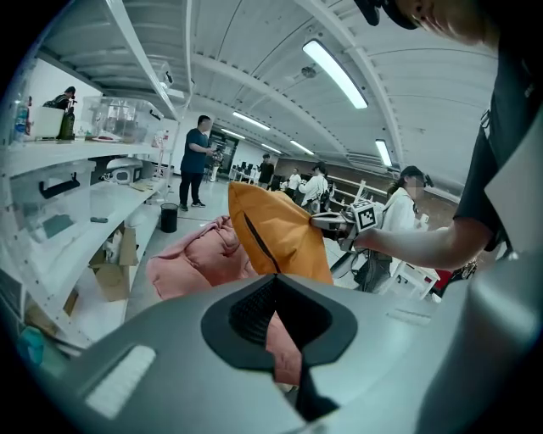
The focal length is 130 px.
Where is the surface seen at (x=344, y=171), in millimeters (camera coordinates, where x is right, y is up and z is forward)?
(2772, 1596, 4409)

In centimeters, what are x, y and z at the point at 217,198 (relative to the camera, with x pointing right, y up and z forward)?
(-151.8, 39.9, 337.1)

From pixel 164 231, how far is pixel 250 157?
4866 millimetres

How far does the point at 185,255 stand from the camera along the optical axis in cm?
26.6

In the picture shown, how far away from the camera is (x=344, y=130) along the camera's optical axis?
269.6 centimetres

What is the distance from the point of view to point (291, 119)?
3191 millimetres

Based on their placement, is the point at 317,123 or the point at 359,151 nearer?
the point at 317,123

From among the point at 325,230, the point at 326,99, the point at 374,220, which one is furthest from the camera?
the point at 326,99

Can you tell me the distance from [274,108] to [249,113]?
46.32 inches

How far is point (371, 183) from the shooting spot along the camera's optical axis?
3.628m

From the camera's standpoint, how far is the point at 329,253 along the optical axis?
249.2 cm

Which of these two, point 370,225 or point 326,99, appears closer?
point 370,225

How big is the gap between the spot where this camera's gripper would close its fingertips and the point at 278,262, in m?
0.171

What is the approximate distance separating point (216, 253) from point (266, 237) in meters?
0.175

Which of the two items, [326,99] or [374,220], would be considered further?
[326,99]

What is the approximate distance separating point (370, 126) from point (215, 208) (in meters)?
3.857

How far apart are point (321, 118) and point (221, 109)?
325.3 cm

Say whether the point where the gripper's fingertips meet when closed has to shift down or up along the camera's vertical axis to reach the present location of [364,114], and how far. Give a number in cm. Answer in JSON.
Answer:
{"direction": "up", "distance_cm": 195.5}

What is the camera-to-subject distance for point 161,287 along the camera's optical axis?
0.569 feet

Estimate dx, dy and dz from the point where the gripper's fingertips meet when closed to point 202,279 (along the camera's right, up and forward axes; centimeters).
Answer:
(-17.2, -10.2, 14.8)

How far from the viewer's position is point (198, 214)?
2.235 m

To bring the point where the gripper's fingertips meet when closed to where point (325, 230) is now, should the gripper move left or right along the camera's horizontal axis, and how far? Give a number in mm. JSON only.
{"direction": "right", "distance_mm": 163}

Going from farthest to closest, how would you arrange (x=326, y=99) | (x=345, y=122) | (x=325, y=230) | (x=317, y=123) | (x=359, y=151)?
(x=359, y=151) → (x=317, y=123) → (x=345, y=122) → (x=326, y=99) → (x=325, y=230)

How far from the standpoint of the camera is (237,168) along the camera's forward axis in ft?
16.969

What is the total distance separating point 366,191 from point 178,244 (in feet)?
15.699

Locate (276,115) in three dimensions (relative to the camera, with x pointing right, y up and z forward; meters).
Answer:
(0.108, 2.914, 3.280)

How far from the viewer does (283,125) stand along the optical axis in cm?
382.0
